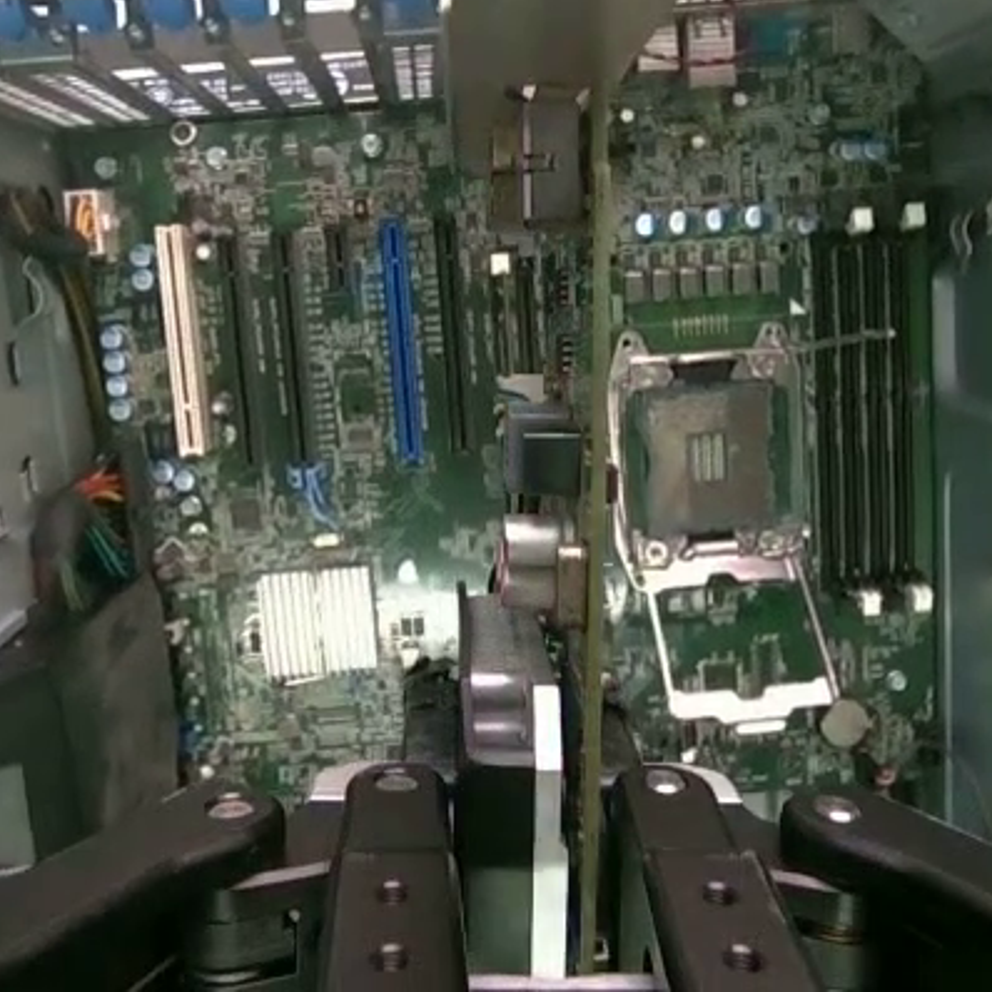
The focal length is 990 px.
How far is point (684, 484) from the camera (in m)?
0.385
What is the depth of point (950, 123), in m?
0.355
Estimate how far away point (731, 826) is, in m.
0.105
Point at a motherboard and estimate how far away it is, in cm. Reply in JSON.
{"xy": [327, 332], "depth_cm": 37.7}
